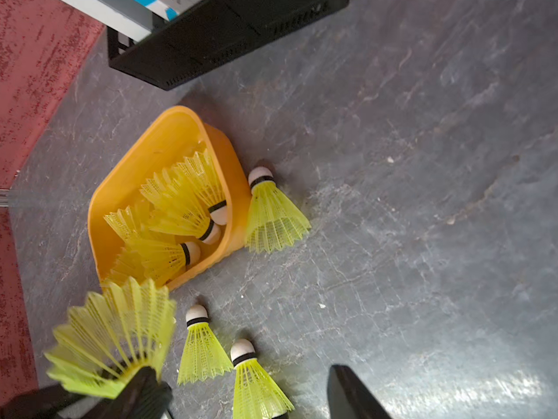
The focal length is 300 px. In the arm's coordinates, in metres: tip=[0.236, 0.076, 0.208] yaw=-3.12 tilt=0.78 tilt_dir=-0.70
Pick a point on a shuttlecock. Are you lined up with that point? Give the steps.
Shuttlecock: at (268, 208)
Spot straight below the gripper: (381, 283)
Offset right in the picture: about -0.086 m
Offset up in the picture: about 0.062 m
Picture right, in the arm's axes = (cos(yaw), sin(yaw)) = (cos(-3.12), sin(-3.12)) = (-1.000, -0.022)
Picture up, in the arm's axes = (-sin(yaw), cos(yaw)) = (0.022, -1.000)
Move = offset right * picture right + offset up * picture up = -0.086 * (-1.000, -0.022) + 0.062 * (0.022, -1.000) = (0.087, -0.060) m
Goal = tip + move = (0.236, 0.076) + (0.087, -0.060) = (0.323, 0.016) m
Length of the move = sqrt(0.087^2 + (-0.060)^2) = 0.106 m
Lined up (within 0.02 m)? 0.106 >= 0.02, so no
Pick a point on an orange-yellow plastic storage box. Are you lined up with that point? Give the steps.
Orange-yellow plastic storage box: at (177, 135)
Spot straight below the gripper: (381, 283)
Offset right in the picture: about -0.216 m
Offset up in the picture: about 0.147 m
Picture right, in the arm's axes = (cos(yaw), sin(yaw)) = (cos(-3.12), sin(-3.12)) = (-1.000, -0.022)
Picture up, in the arm's axes = (-sin(yaw), cos(yaw)) = (0.022, -1.000)
Move = offset right * picture right + offset up * picture up = -0.216 * (-1.000, -0.022) + 0.147 * (0.022, -1.000) = (0.219, -0.142) m
Goal = tip + move = (0.236, 0.076) + (0.219, -0.142) = (0.455, -0.066) m
Length of the move = sqrt(0.219^2 + (-0.142)^2) = 0.261 m
Lined up (within 0.02 m)? 0.261 >= 0.02, so no
